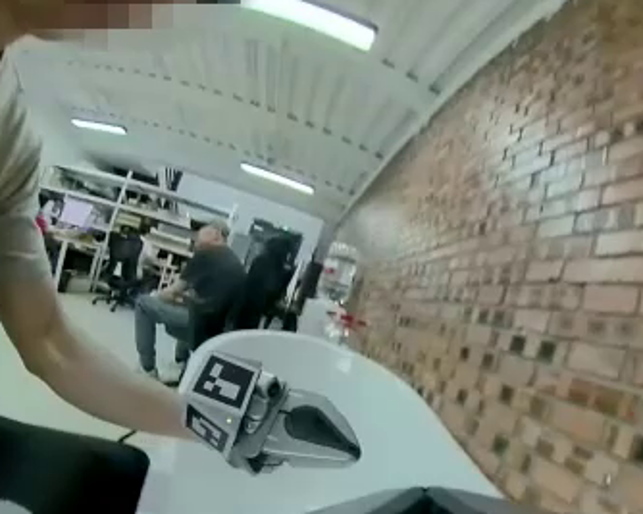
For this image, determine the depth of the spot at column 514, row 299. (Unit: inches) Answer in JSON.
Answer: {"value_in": 24.4}
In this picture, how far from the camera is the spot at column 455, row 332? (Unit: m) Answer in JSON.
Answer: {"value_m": 0.826}
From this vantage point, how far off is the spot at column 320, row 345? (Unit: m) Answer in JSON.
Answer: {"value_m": 1.060}
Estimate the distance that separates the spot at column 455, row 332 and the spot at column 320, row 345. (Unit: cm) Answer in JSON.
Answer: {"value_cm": 49.5}
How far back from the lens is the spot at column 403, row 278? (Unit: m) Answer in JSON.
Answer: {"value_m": 1.466}
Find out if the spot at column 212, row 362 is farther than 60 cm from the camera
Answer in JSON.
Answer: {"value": false}
